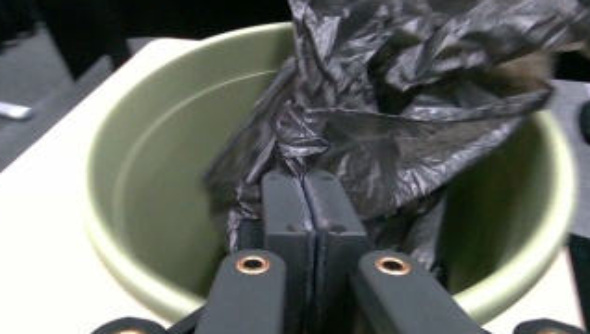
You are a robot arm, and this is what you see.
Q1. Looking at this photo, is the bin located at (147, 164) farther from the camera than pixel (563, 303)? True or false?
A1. False.

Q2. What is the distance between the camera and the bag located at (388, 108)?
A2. It's about 172 mm away.

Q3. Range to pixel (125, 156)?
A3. Depth: 213 mm.

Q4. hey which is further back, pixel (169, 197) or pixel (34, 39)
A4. Farther: pixel (34, 39)

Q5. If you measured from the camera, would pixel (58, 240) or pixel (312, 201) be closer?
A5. Pixel (312, 201).

